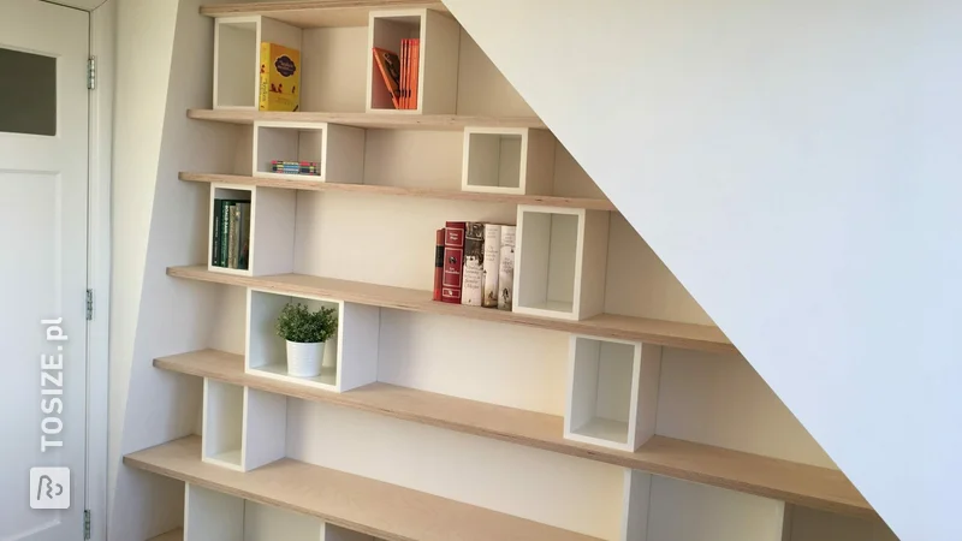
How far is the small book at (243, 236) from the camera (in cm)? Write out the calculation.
Edges: (244, 203), (243, 270)
Physical size ≈ 24.7 cm
Size in the image = √((244 - 243)² + (270 - 203)²) = 67 px
Focal length ≈ 840 px
Depth = focal length × physical size / size in the image = 840 × 24.7 / 67 = 309.7 cm
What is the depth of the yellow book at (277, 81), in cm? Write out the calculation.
Edges: (280, 44), (279, 111)
Physical size ≈ 23.9 cm
Size in the image = √((280 - 279)² + (111 - 44)²) = 67 px
Depth = focal length × physical size / size in the image = 840 × 23.9 / 67 = 299.6 cm
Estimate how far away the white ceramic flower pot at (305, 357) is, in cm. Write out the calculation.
Edges: (286, 357), (323, 357)
Physical size ≈ 12.9 cm
Size in the image = 323 - 286 = 37 px
Depth = focal length × physical size / size in the image = 840 × 12.9 / 37 = 292.9 cm
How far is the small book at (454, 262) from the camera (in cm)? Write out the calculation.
Edges: (455, 221), (450, 302)
Physical size ≈ 25.6 cm
Size in the image = √((455 - 450)² + (302 - 221)²) = 81 px
Depth = focal length × physical size / size in the image = 840 × 25.6 / 81 = 265.5 cm
